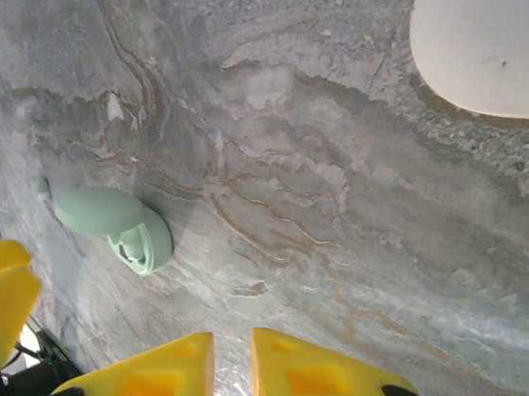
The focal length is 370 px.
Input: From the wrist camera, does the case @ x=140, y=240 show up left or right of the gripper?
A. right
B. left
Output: B
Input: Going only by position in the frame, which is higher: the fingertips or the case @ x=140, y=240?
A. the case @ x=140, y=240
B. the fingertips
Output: A
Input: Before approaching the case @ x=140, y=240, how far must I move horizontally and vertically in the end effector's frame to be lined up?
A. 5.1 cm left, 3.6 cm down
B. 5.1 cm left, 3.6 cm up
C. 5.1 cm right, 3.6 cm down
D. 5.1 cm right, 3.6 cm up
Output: A
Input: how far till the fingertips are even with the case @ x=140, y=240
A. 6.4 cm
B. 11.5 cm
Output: B
